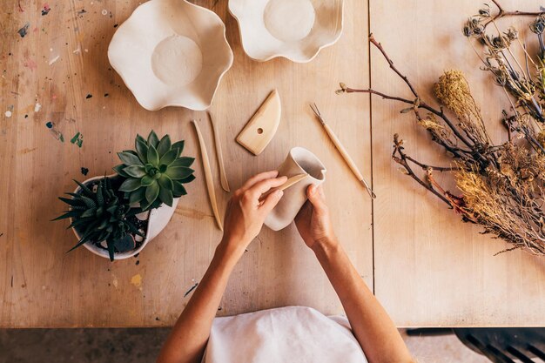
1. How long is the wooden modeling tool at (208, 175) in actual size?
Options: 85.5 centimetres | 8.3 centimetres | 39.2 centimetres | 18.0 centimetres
18.0 centimetres
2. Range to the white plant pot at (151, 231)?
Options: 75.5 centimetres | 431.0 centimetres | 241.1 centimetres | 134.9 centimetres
75.5 centimetres
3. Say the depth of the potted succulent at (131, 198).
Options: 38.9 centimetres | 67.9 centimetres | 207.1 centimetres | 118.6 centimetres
67.9 centimetres
